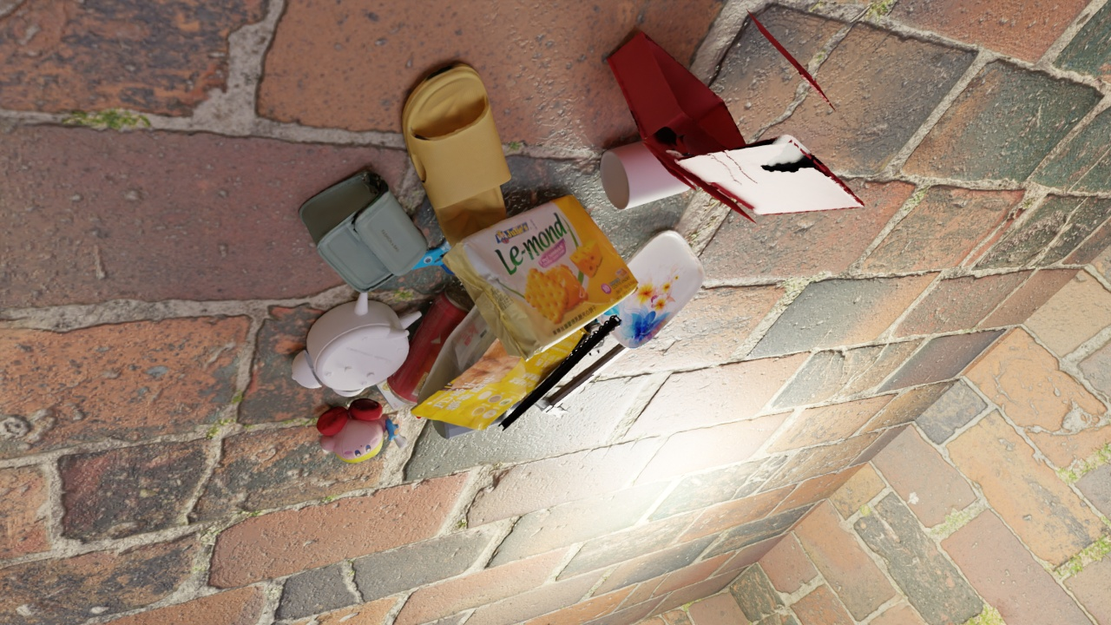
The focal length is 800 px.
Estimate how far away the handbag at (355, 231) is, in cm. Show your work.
Edges: (332, 185), (398, 276)
Actual size: about 12.8 cm
Size in pixels = sqrt((398 - 332)^2 + (276 - 185)^2) = 112 px
Depth = focal length * actual size / size in pixels = 800 * 12.8 / 112 = 91.4 cm
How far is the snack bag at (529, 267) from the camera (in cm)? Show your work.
Edges: (479, 311), (600, 227)
Actual size: about 18.1 cm
Size in pixels = sqrt((600 - 479)^2 + (311 - 227)^2) = 147 px
Depth = focal length * actual size / size in pixels = 800 * 18.1 / 147 = 98.5 cm
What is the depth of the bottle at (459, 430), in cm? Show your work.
Edges: (431, 423), (519, 403)
Actual size: about 14.9 cm
Size in pixels = sqrt((519 - 431)^2 + (423 - 403)^2) = 90 px
Depth = focal length * actual size / size in pixels = 800 * 14.9 / 90 = 132.4 cm
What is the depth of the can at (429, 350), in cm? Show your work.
Edges: (461, 291), (392, 407)
Actual size: about 18.7 cm
Size in pixels = sqrt((461 - 392)^2 + (407 - 291)^2) = 135 px
Depth = focal length * actual size / size in pixels = 800 * 18.7 / 135 = 110.8 cm
